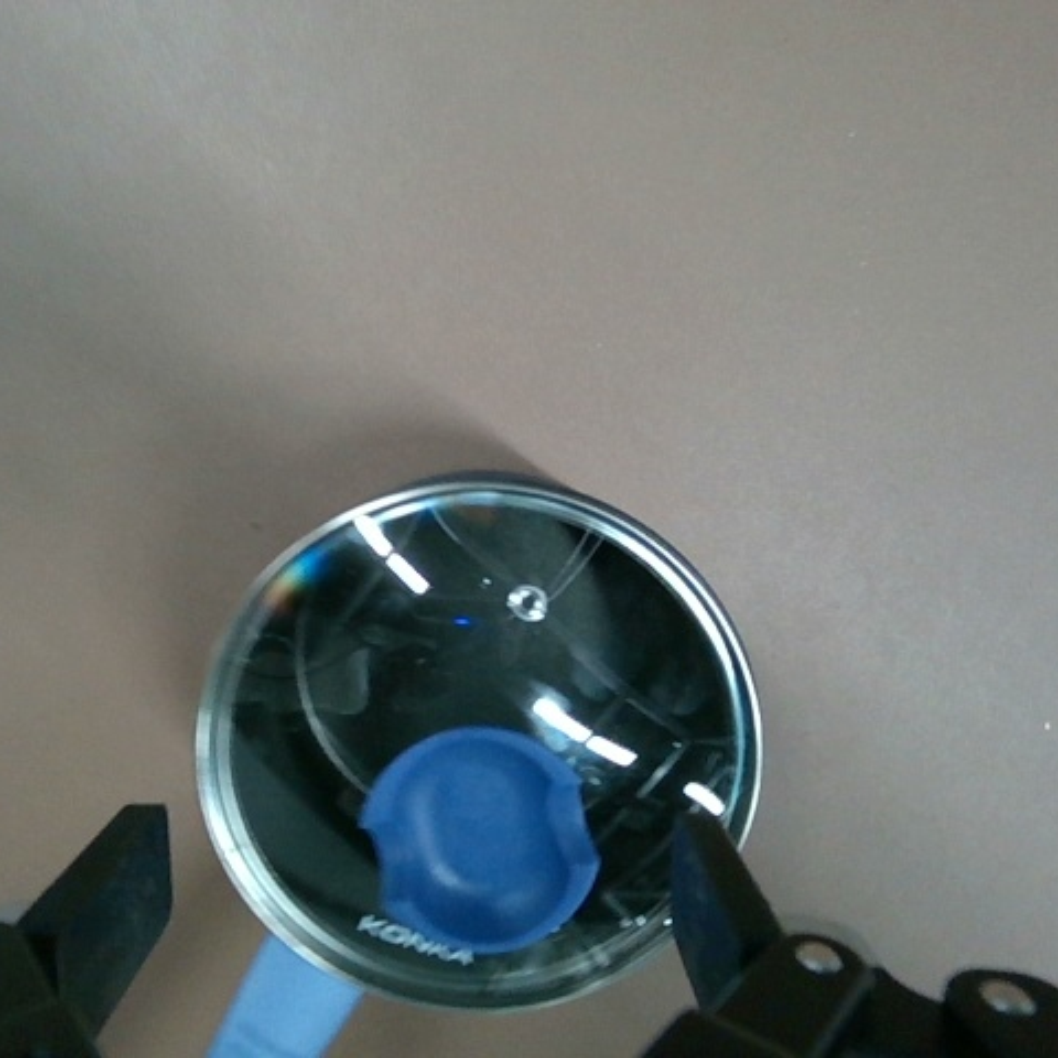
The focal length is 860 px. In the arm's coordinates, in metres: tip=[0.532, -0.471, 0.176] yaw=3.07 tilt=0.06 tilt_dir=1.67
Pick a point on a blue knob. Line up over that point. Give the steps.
Blue knob: pixel (474, 838)
Spot straight below the gripper: (433, 754)
Error right in the image ≈ 0.010 m
Error up in the image ≈ -0.021 m
Image right, in the arm's axes = (cos(yaw), sin(yaw)) = (cos(3.07), sin(3.07)) = (-0.997, 0.072)
Image up, in the arm's axes = (-sin(yaw), cos(yaw)) = (-0.072, -0.997)
Move = error right × image right + error up × image up = 0.010 × (-0.997, 0.072) + (-0.021) × (-0.072, -0.997) = (-0.008, 0.022) m
New position = tip + move = (0.532, -0.471) + (-0.008, 0.022) = (0.524, -0.449) m
Length of the move = √((-0.008)² + 0.022²) = 0.023 m
Already lined up (within 0.02 m)? 0.023 ≥ 0.02, so no
